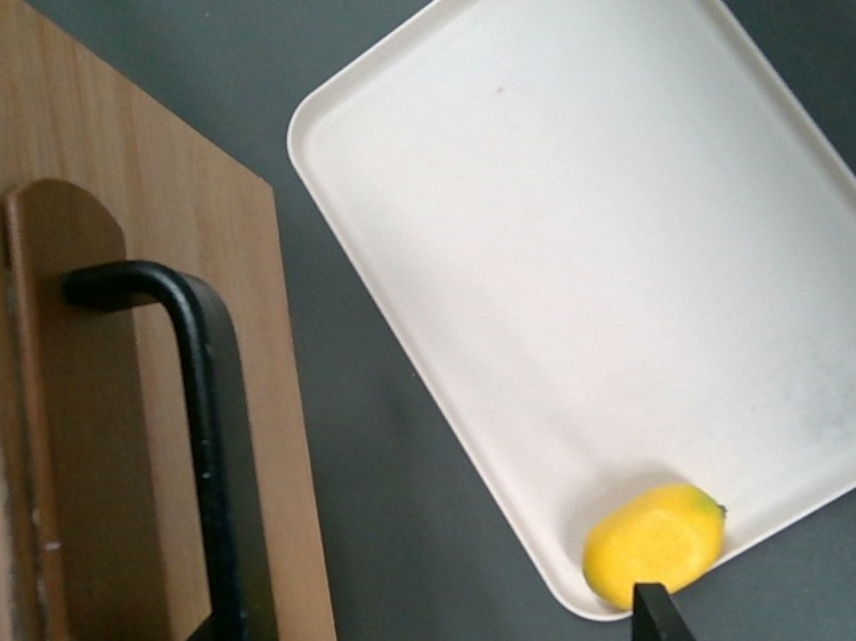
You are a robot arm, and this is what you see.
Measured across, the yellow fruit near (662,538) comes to 2.0 in.
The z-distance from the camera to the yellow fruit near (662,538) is 12.5 in.
